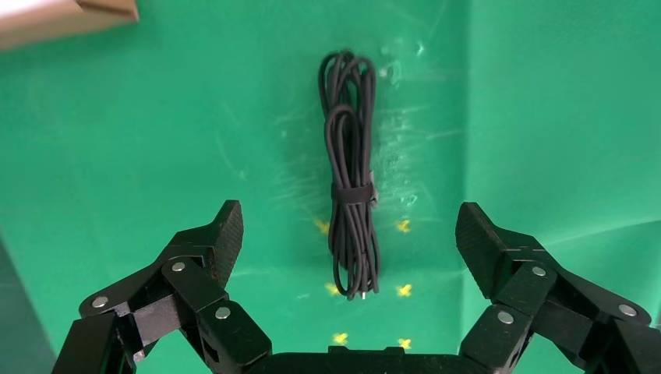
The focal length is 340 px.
From the camera's viewpoint, the closer of point (143, 122) and point (375, 18) is point (375, 18).
As far as I can tell, point (312, 136) is 25 centimeters from the camera.
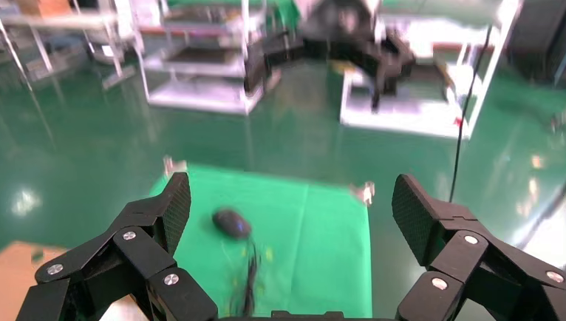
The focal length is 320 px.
From the camera's viewpoint, the closer of point (63, 301) and point (347, 217) is point (63, 301).
As far as I can tell, point (448, 311) is 8 centimeters from the camera.
